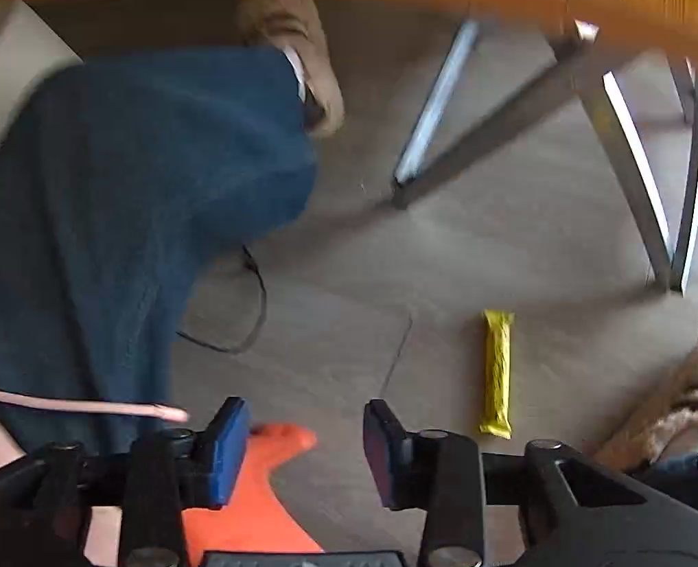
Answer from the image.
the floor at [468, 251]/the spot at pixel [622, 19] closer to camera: The spot at pixel [622, 19].
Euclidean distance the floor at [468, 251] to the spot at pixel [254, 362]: 29.7cm.
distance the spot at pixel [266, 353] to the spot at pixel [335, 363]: 9.1cm.
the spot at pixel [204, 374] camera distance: 64.5cm.
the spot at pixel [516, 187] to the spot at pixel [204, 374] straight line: 46.8cm.
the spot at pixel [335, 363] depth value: 60.5cm.
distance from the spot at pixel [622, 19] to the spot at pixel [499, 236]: 53.3cm.
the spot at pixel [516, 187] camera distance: 62.1cm.
